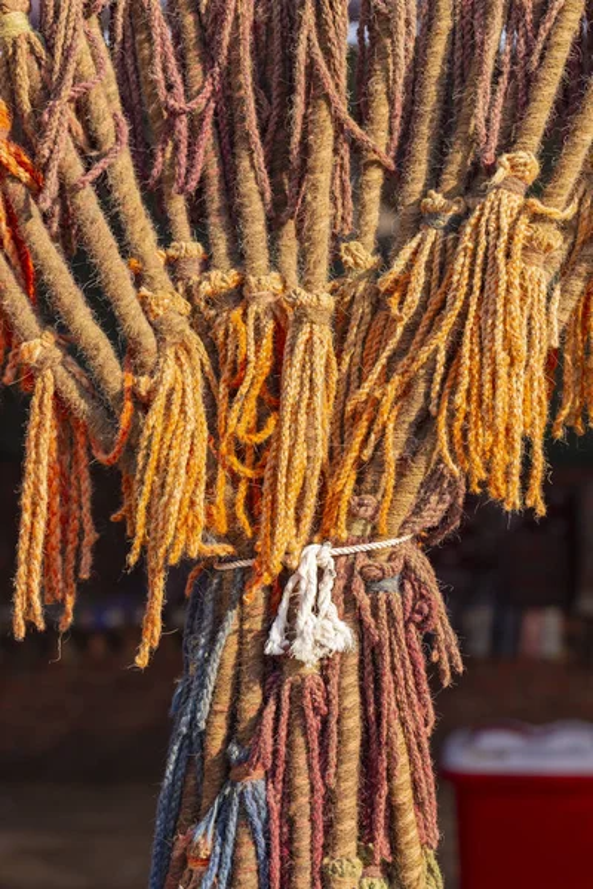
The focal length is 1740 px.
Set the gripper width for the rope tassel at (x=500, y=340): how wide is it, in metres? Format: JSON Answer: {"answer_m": 0.052}
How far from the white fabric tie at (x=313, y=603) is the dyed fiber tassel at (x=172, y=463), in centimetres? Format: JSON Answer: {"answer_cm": 9.9}
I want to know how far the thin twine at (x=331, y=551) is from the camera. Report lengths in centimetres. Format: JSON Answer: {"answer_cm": 86.8}
